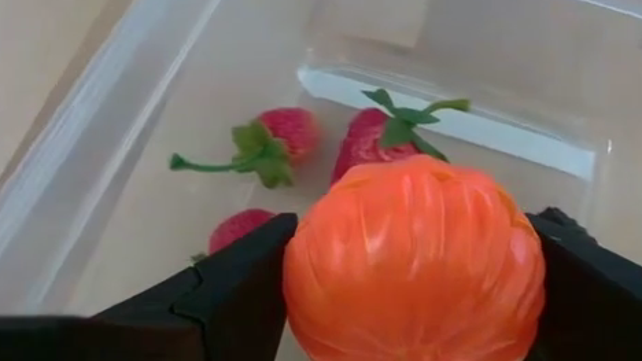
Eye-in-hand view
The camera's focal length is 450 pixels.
[request] depth check: the point at column 526, row 157 vs the bright orange fruit at column 413, row 277, which is farther
[reply] It would be the point at column 526, row 157.
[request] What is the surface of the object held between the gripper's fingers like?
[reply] Shiny, with ridges and grooves
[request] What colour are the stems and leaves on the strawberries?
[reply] Green
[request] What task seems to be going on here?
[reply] The gripper seems to be picking up or putting down a round, fruit-like object at a clear plastic container.
